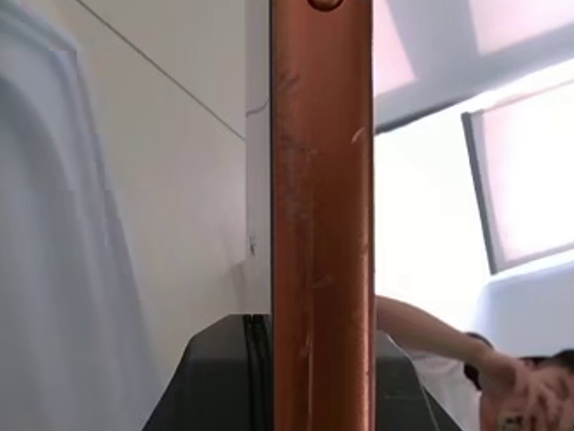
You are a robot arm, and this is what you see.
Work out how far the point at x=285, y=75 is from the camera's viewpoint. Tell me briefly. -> The point at x=285, y=75 is at a depth of 6.5 cm.
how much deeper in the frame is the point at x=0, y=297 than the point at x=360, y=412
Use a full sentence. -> The depth of the point at x=0, y=297 exceeds that of the point at x=360, y=412 by 11.9 cm.
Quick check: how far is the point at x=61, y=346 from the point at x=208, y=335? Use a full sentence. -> Going straight from the point at x=61, y=346 to the point at x=208, y=335 covers 13.1 cm.
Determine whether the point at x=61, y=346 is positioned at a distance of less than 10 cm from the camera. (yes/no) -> no
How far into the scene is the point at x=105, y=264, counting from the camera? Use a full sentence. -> The estimated depth of the point at x=105, y=264 from the camera is 24.0 cm.
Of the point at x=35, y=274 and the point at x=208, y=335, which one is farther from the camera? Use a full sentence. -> Of the point at x=208, y=335 and the point at x=35, y=274, the one with the larger depth is the point at x=35, y=274.
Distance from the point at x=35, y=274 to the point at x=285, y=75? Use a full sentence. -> As the crow flies, the point at x=285, y=75 to the point at x=35, y=274 is 15.7 cm.
